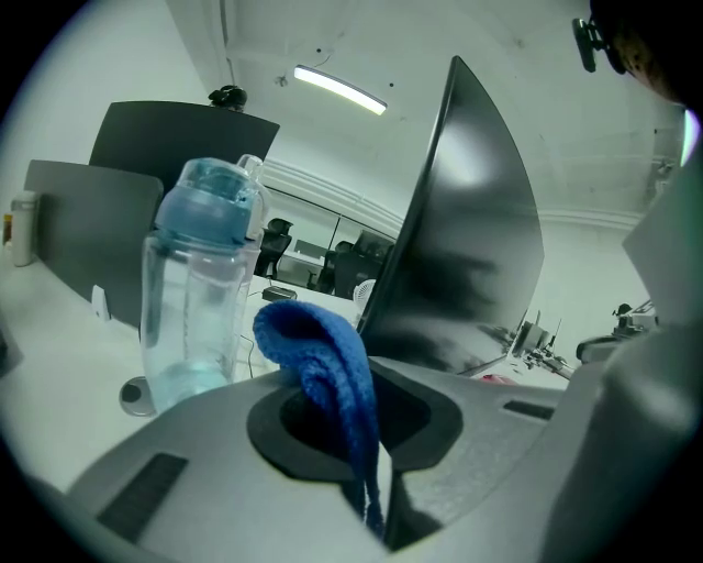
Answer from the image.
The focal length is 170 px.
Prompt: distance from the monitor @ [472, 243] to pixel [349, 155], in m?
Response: 3.39 m

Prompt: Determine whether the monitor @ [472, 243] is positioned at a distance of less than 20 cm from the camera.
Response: yep

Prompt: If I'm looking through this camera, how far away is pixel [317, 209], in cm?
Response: 318 cm

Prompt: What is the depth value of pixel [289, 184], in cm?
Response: 274 cm

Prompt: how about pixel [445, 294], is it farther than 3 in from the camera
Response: yep

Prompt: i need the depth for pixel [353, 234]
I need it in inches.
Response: 140 in

